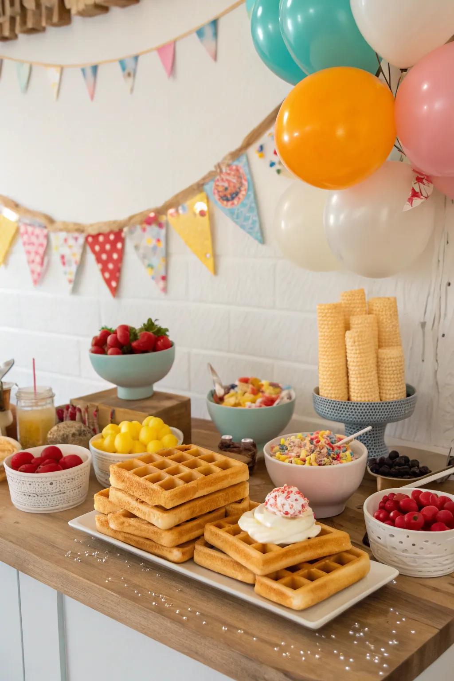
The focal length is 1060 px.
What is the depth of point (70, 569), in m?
1.452
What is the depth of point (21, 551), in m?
1.517
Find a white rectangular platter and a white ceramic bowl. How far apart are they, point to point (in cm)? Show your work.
White rectangular platter: pixel (248, 592), depth: about 135.0 cm
White ceramic bowl: pixel (319, 479), depth: about 155.2 cm
Gap across the image: about 16.0 cm
Depth gap = 155.2 - 135.0 = 20.2 cm
Straight-line distance = sqrt(gap across the image^2 + depth gap^2) = sqrt(16.0^2 + 20.2^2) = 25.8 cm
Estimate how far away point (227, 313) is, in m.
2.159
